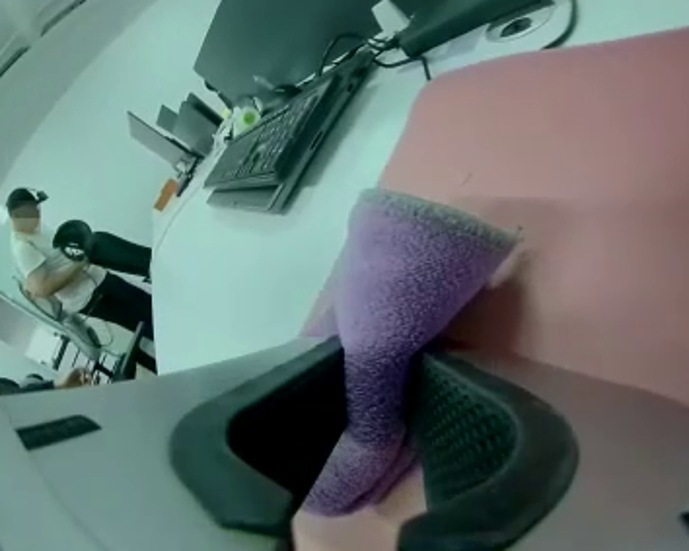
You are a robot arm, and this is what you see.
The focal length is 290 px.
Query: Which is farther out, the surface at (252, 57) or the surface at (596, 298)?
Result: surface at (252, 57)
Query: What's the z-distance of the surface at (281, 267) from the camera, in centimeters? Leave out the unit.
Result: 26.8
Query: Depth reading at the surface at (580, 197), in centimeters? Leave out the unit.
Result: 9.5
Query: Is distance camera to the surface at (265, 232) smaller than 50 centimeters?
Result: yep
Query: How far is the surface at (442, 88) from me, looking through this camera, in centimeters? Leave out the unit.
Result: 18.4
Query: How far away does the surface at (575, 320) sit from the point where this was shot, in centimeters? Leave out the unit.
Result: 8.7
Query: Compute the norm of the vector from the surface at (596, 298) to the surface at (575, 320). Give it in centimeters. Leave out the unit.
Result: 1.1
